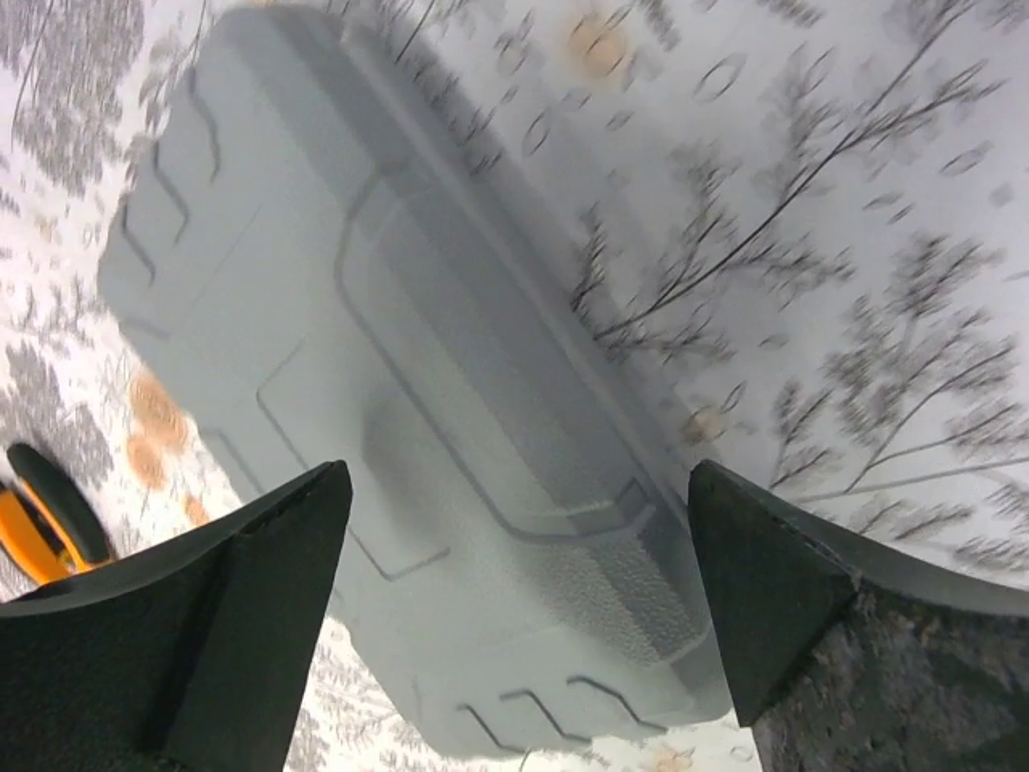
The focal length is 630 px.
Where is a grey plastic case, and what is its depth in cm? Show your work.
Pixel: (333, 298)
Opposite edges: (180, 83), (649, 734)
Size in pixels = sqrt((649 - 180)^2 + (734 - 83)^2) = 802 px
Real size: about 19.5 cm
Depth = focal length * real size / size in pixels = 630 * 19.5 / 802 = 15.3 cm
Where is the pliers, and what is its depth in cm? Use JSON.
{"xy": [52, 531], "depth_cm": 38.7}
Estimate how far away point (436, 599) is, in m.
0.17
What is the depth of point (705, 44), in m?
0.13
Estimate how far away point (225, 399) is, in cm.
18.4
